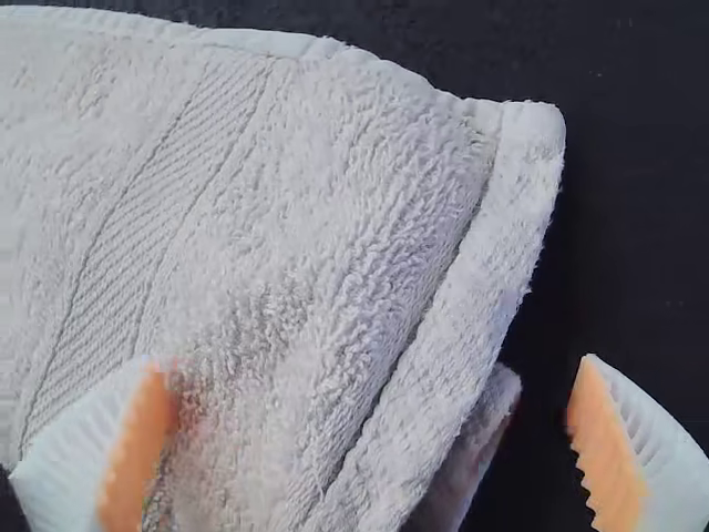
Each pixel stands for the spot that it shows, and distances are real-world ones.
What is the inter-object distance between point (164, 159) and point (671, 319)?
4.53 inches

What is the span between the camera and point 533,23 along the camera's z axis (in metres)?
0.13

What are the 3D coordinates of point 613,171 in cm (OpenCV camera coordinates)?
(5.5, -2.4, 12.3)

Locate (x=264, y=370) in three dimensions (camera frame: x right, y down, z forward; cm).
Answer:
(-1.7, 1.6, 10.4)

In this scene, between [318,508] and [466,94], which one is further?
[466,94]

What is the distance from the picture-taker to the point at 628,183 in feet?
0.40

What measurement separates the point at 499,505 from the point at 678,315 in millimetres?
55

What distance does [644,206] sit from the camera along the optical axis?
0.12 m

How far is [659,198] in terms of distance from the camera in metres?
0.12

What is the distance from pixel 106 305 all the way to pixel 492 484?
0.09 m

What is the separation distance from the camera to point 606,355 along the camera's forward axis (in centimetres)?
11.5

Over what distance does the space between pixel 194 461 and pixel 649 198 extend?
0.355ft

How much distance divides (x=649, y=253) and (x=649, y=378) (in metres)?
0.03

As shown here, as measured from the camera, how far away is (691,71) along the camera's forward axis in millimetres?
123

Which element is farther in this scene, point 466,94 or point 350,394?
point 466,94

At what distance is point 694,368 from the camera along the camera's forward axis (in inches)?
4.34

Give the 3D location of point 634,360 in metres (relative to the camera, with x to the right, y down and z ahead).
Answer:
(0.056, 0.017, 0.114)

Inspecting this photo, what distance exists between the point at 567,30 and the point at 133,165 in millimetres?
109

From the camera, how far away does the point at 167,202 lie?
4.82 inches

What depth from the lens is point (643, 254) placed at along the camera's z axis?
0.385 ft
